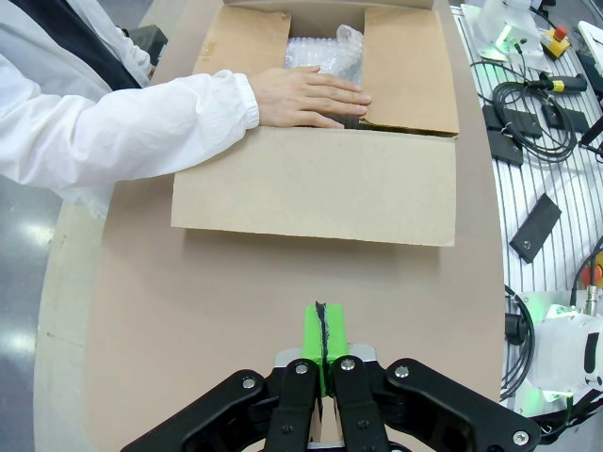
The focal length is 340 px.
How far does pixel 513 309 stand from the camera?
0.52 m

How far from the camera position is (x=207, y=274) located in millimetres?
445

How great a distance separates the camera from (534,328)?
49.7 centimetres

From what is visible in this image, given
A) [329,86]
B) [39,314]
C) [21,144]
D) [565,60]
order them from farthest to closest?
[39,314], [565,60], [329,86], [21,144]

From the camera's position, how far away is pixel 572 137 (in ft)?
1.95

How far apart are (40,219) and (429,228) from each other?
6.493 ft

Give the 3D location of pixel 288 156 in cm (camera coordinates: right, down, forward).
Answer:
(-1.3, -8.3, 38.3)

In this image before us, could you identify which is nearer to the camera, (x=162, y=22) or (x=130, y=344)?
(x=130, y=344)

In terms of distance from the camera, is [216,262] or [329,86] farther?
[216,262]

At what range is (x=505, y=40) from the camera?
0.67m

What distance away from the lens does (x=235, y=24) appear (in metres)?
0.46

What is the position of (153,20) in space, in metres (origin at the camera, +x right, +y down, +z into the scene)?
(-1.053, -1.503, 1.967)

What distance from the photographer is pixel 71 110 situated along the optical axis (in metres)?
0.31

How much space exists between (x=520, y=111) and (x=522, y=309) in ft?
1.51

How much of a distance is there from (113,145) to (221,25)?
0.28m

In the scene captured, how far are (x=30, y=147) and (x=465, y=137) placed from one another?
1.948 ft

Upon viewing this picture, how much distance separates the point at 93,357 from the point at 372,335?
40.0 centimetres

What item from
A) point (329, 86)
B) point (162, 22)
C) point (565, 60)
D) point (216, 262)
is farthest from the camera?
point (162, 22)

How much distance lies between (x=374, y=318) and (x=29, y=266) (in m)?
1.89

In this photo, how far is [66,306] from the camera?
1.36 metres

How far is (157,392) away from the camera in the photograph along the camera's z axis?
15.73 inches

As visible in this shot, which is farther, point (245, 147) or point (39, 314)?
point (39, 314)

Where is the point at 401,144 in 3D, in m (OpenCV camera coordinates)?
(0.117, -0.098, 0.373)
